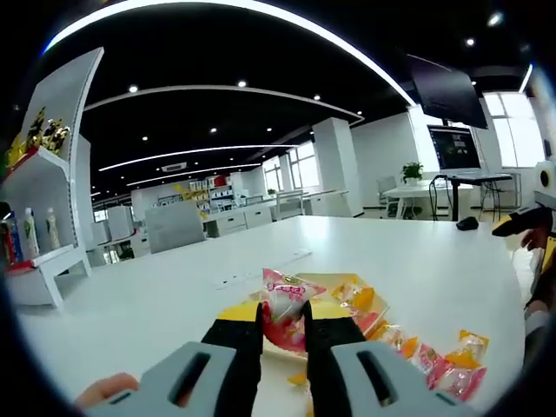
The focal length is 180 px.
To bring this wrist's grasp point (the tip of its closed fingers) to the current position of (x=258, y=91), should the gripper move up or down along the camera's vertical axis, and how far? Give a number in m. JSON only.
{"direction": "up", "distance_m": 2.058}

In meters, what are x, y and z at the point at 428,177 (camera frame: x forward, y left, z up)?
(3.269, -3.378, 0.808)

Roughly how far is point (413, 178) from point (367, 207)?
8.618ft

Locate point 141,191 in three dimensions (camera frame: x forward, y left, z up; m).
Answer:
(4.836, 4.861, 0.703)

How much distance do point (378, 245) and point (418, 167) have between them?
8.019 feet

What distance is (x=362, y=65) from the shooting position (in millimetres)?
2150

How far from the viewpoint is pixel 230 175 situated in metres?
5.698

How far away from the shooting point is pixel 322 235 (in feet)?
2.319

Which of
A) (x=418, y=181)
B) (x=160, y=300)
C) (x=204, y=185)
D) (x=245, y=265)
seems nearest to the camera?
(x=160, y=300)

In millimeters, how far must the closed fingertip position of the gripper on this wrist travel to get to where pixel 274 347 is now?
114

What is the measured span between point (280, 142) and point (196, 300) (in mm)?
5476

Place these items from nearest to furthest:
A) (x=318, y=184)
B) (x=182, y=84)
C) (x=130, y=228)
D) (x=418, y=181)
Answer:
(x=130, y=228) → (x=182, y=84) → (x=418, y=181) → (x=318, y=184)

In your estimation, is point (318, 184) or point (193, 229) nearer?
point (193, 229)

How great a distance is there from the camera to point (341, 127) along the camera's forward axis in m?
3.989

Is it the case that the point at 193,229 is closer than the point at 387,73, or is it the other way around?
the point at 193,229

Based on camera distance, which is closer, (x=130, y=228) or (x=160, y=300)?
(x=160, y=300)

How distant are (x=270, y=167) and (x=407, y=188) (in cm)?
425.8

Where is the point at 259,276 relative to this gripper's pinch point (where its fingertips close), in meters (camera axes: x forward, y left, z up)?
(0.313, 0.060, -0.110)

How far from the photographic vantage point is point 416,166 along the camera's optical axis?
2.112 m

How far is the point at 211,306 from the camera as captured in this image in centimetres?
31.7

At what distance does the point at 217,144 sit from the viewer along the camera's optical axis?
4873mm

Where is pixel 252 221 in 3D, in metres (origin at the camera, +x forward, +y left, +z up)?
(2.479, 0.433, -0.120)

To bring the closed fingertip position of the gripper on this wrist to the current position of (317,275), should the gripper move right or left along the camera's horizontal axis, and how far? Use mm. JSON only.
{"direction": "right", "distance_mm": 65}

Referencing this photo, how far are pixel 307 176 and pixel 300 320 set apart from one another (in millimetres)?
5395

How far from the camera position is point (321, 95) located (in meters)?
3.139

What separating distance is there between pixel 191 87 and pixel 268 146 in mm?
3388

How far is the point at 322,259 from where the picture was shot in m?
0.483
